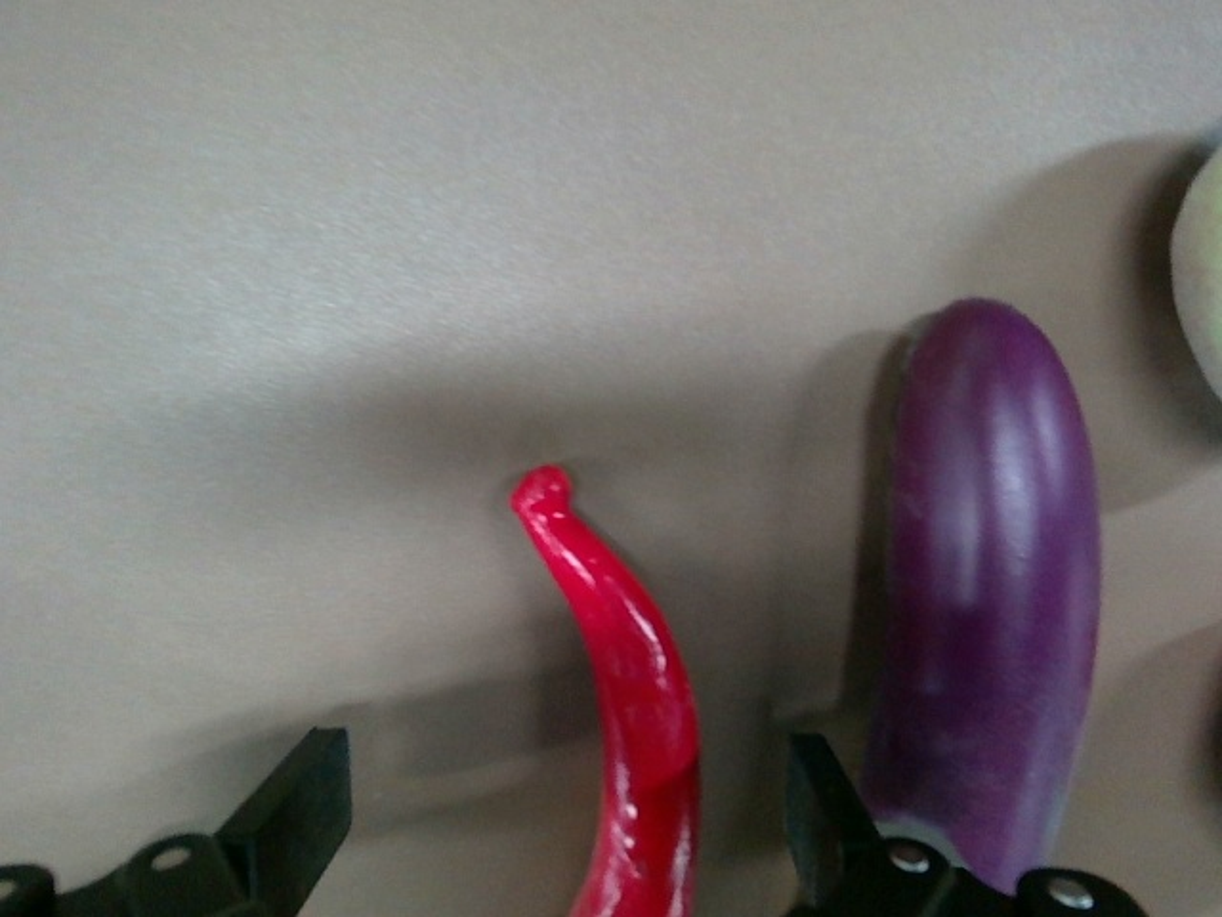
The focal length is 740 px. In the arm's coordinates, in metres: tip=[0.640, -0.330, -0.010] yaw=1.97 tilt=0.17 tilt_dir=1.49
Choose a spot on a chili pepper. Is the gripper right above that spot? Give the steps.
Chili pepper: at (642, 864)
Where the gripper would land: (570, 744)
Offset right in the picture ~ 0.012 m
Offset up in the picture ~ -0.014 m
Picture right, in the arm's axes = (cos(yaw), sin(yaw)) = (cos(1.97), sin(1.97)) = (-0.389, 0.921)
Picture up, in the arm's axes = (-sin(yaw), cos(yaw)) = (-0.921, -0.389)
Move = offset right * picture right + offset up * picture up = 0.012 * (-0.389, 0.921) + (-0.014) * (-0.921, -0.389) = (0.008, 0.016) m
New position = tip + move = (0.640, -0.330) + (0.008, 0.016) = (0.648, -0.314) m
Distance to move = sqrt(0.008**2 + 0.016**2) = 0.018 m
Lined up (within 0.02 m)? 0.018 < 0.02, so yes
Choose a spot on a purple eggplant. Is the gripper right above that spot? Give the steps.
Purple eggplant: at (995, 501)
Where the gripper would land: (570, 744)
Offset right in the picture ~ 0.078 m
Offset up in the picture ~ 0.058 m
Picture right, in the arm's axes = (cos(yaw), sin(yaw)) = (cos(1.97), sin(1.97)) = (-0.389, 0.921)
Picture up, in the arm's axes = (-sin(yaw), cos(yaw)) = (-0.921, -0.389)
Move = offset right * picture right + offset up * picture up = 0.078 * (-0.389, 0.921) + 0.058 * (-0.921, -0.389) = (-0.084, 0.049) m
New position = tip + move = (0.640, -0.330) + (-0.084, 0.049) = (0.556, -0.281) m
Distance to move = sqrt((-0.084)**2 + 0.049**2) = 0.097 m
Lined up (within 0.02 m)? 0.097 >= 0.02, so no
